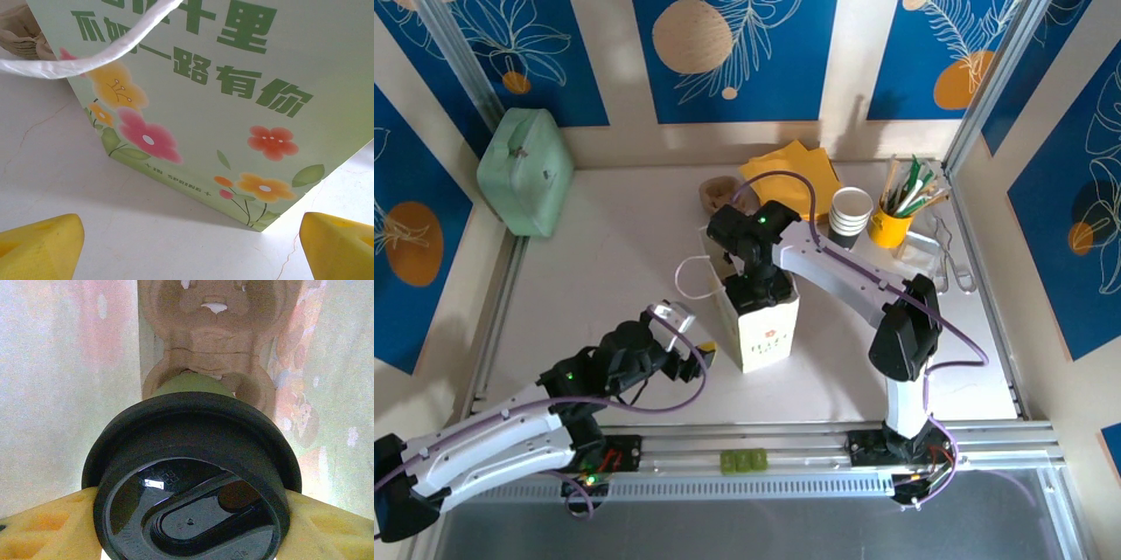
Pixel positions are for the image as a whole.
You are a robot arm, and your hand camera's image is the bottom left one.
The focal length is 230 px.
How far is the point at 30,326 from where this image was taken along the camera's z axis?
0.209 meters

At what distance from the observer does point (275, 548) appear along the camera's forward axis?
3.09 inches

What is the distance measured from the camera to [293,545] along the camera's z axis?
7.4cm

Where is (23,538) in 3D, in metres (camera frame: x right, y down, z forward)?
(-0.042, 0.031, 0.059)

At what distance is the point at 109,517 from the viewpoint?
77mm

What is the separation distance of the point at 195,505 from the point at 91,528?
3.7 cm

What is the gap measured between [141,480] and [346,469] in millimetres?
202

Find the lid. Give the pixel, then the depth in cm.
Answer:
(176,431), 7.2 cm

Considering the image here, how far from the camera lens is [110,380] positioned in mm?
213

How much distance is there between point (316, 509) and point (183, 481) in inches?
1.73

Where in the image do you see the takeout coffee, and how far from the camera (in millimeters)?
(190, 471), 74 millimeters

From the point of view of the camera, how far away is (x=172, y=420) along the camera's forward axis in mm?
77

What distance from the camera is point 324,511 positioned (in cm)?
7.2

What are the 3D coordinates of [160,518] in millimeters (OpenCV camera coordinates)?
(-9, 35, 82)

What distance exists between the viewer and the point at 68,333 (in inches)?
8.11

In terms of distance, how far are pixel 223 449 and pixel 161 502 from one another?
29 mm

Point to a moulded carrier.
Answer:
(216,332)
